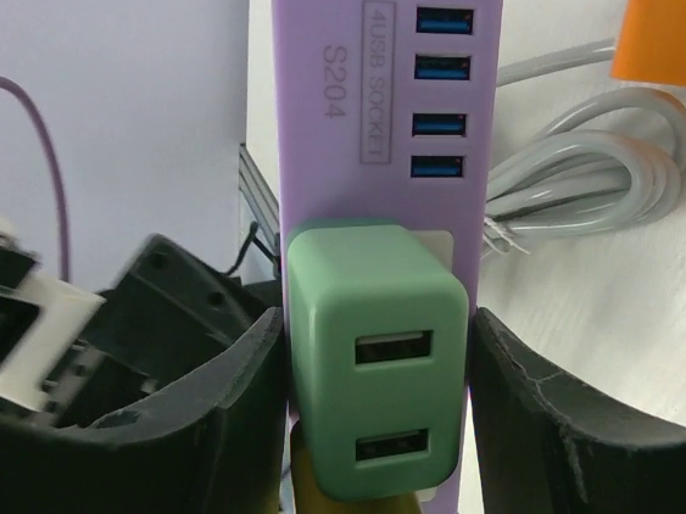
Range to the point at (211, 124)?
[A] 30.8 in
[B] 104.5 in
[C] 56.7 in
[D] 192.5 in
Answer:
A
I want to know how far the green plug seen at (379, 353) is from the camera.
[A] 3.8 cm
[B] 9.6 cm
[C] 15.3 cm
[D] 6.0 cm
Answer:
B
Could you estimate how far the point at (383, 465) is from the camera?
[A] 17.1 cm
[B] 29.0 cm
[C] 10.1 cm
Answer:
C
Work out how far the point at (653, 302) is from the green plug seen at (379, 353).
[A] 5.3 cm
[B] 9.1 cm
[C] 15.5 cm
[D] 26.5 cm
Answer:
C
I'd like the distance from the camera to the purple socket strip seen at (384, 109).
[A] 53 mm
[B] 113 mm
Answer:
B
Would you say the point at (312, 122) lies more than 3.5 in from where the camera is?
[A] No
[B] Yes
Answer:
B
